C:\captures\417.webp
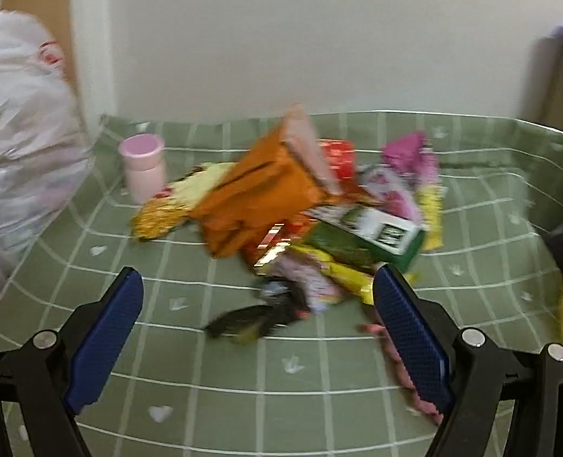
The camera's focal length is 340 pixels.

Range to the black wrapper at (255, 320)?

26.6 cm

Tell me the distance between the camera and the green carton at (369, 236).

30.4 cm

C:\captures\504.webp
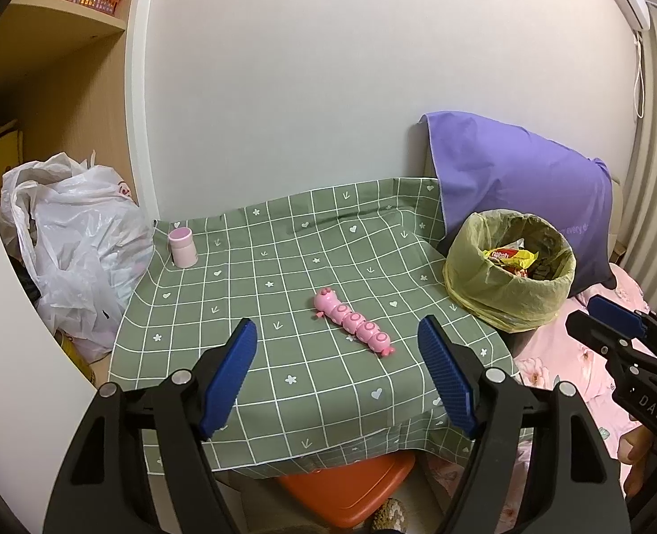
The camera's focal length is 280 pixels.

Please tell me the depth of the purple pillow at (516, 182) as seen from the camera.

52.0 cm

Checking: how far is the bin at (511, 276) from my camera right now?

34.7 cm

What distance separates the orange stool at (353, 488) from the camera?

55.1 cm

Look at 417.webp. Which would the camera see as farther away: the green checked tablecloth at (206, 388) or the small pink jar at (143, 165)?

the small pink jar

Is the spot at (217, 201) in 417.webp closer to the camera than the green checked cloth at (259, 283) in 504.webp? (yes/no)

yes

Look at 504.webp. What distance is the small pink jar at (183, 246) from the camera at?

47.4 cm

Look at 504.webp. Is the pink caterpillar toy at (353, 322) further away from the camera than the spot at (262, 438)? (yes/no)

yes

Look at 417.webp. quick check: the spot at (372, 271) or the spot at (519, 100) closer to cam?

the spot at (372, 271)

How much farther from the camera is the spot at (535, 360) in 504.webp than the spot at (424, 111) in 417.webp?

5.9 cm

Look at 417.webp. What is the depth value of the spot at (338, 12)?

30.9 cm

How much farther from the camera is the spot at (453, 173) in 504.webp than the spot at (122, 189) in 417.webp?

16.6 cm

